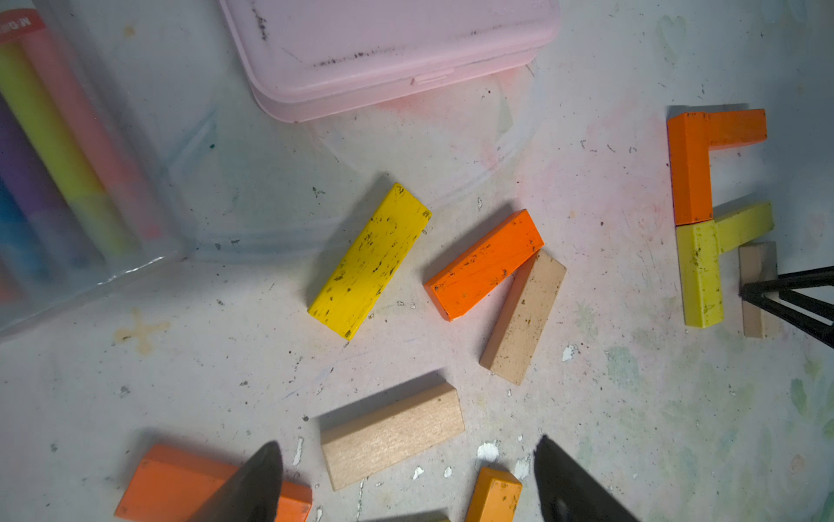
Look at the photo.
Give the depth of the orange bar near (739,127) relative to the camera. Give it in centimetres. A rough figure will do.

Around 27 cm.

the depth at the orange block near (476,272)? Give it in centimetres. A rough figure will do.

Around 19 cm.

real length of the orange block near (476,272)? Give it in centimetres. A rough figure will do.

Around 9 cm.

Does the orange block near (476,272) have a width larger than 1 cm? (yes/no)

Yes.

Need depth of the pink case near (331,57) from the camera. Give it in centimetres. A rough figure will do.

Around 15 cm.

